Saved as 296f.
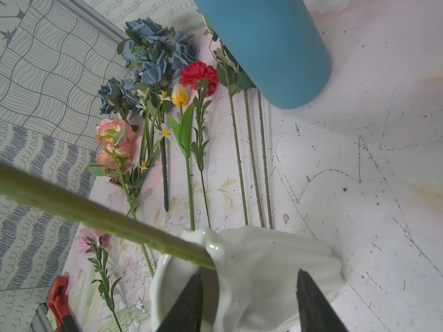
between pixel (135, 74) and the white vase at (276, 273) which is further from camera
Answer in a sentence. As for pixel (135, 74) and the white vase at (276, 273), the farther away is pixel (135, 74).
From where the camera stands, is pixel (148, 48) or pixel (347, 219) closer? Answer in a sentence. When pixel (148, 48) and pixel (347, 219) are compared by distance to the camera, the closer is pixel (347, 219).
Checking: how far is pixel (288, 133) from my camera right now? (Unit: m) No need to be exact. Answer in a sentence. Pixel (288, 133) sits 0.30 m from the camera.
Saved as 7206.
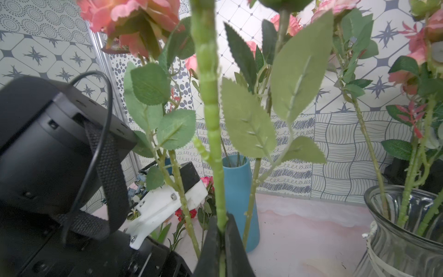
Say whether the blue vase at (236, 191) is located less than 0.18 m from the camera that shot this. No
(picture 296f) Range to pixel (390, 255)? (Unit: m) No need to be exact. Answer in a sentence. The photo places pixel (390, 255) at a depth of 0.19 m.
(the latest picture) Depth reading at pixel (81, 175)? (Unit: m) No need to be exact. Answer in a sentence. From the lens, pixel (81, 175) is about 0.10 m away.
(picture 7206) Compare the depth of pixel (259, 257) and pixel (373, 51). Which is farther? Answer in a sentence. Between pixel (259, 257) and pixel (373, 51), the greater distance from the camera belongs to pixel (259, 257).
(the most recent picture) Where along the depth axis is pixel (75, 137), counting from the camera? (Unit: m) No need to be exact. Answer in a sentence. The distance from the camera to pixel (75, 137) comes out to 0.09 m.
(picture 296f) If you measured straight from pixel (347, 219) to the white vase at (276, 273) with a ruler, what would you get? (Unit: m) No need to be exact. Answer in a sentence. The Euclidean distance from pixel (347, 219) to the white vase at (276, 273) measures 0.14 m.
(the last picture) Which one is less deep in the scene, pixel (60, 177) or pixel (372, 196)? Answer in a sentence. Out of pixel (60, 177) and pixel (372, 196), closest to the camera is pixel (60, 177).
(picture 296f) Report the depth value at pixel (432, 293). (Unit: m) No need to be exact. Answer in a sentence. The range from the camera to pixel (432, 293) is 0.17 m.
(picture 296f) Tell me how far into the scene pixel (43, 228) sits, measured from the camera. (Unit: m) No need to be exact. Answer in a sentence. Pixel (43, 228) lies at roughly 0.65 m from the camera.
